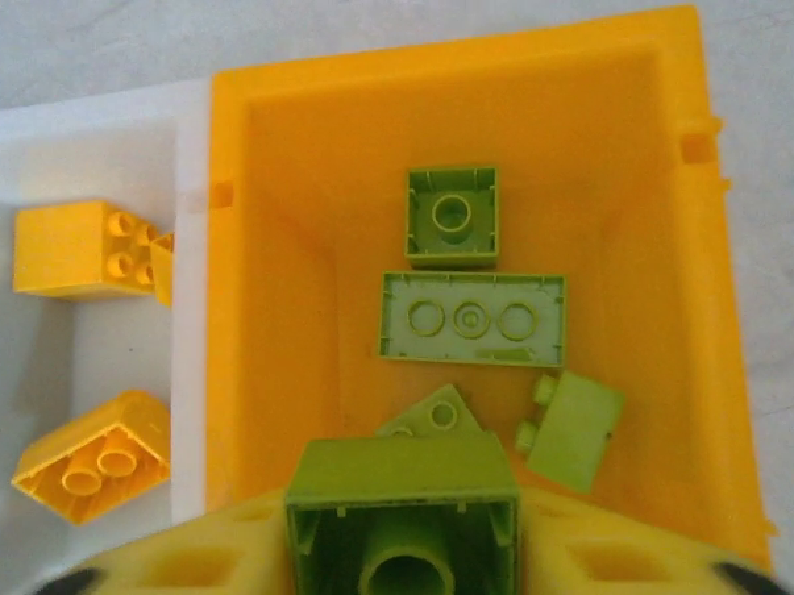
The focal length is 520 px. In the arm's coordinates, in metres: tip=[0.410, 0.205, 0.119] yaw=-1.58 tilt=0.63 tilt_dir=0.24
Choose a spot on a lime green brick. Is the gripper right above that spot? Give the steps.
Lime green brick: pixel (402, 490)
Spot straight below the gripper: (403, 512)
Gap right in the image ≈ 0.003 m
Gap up in the image ≈ 0.007 m
Image right, in the arm's axes = (cos(yaw), sin(yaw)) = (cos(-1.58), sin(-1.58)) = (-0.009, -1.000)
Image up, in the arm's axes = (-sin(yaw), cos(yaw)) = (1.000, -0.009)
Move = gap right · image right + gap up · image up = 0.003 · (-0.009, -1.000) + 0.007 · (1.000, -0.009) = (0.007, -0.003) m
Target = tip + move = (0.410, 0.205) + (0.007, -0.003) = (0.417, 0.202) m
Length of the move = √(0.007² + (-0.003)²) = 0.008 m
Lined up (within 0.02 m)? 0.008 < 0.02, so yes
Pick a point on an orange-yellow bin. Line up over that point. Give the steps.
Orange-yellow bin: pixel (691, 328)
Spot straight below the gripper: (403, 512)
Gap right in the image ≈ 0.058 m
Gap up in the image ≈ 0.035 m
Image right, in the arm's axes = (cos(yaw), sin(yaw)) = (cos(-1.58), sin(-1.58)) = (-0.009, -1.000)
Image up, in the arm's axes = (-sin(yaw), cos(yaw)) = (1.000, -0.009)
Move = gap right · image right + gap up · image up = 0.058 · (-0.009, -1.000) + 0.035 · (1.000, -0.009) = (0.034, -0.058) m
Target = tip + move = (0.410, 0.205) + (0.034, -0.058) = (0.444, 0.147) m
Length of the move = √(0.034² + (-0.058)²) = 0.067 m
Lined up already (within 0.02 m)? 0.067 ≥ 0.02, so no
